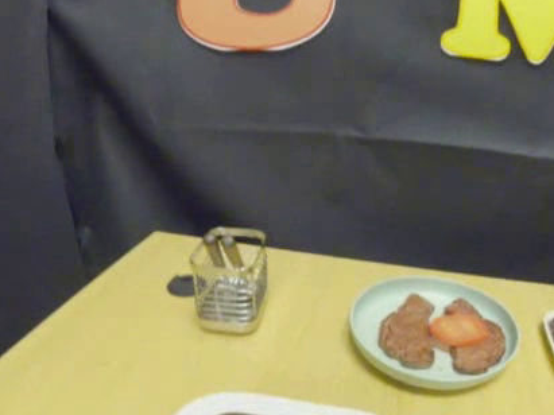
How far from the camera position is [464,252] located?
719mm

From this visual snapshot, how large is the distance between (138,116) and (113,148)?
0.312ft

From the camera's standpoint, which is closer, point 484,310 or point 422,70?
point 484,310

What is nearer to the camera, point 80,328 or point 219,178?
point 80,328

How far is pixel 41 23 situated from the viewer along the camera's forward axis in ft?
2.20

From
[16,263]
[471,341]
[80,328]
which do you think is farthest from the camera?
[16,263]

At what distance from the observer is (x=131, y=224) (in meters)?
0.85

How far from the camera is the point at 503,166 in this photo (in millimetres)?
657

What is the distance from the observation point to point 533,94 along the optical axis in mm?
611

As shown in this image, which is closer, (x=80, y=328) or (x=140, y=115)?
(x=80, y=328)

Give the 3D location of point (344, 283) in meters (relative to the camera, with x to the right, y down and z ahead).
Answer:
(0.097, 0.126, 0.615)

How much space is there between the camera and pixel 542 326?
478mm

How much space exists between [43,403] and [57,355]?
85 mm

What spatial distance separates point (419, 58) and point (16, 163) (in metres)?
0.73

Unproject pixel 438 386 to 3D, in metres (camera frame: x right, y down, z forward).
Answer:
(0.159, 0.199, 0.371)

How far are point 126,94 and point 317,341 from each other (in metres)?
0.60

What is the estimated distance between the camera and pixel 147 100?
758 mm

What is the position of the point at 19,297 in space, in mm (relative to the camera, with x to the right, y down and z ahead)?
(-509, 184, 725)

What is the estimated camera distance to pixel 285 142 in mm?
746

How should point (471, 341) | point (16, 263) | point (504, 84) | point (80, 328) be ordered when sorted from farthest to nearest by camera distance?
1. point (16, 263)
2. point (504, 84)
3. point (80, 328)
4. point (471, 341)

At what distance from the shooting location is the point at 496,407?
0.35 metres

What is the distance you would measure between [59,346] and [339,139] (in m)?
0.56

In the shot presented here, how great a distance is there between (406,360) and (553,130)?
513 millimetres
